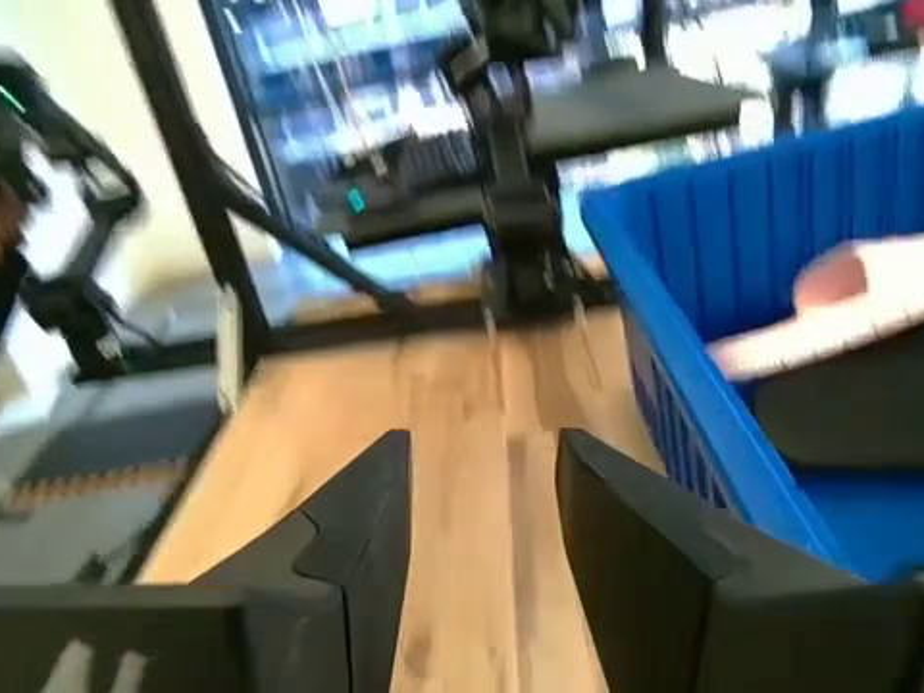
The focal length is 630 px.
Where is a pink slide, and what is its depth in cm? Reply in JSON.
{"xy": [888, 282], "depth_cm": 47.3}
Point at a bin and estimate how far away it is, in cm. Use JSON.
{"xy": [709, 231], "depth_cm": 56.0}
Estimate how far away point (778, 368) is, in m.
0.498
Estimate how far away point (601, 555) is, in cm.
8.5
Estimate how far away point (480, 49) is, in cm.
58.4
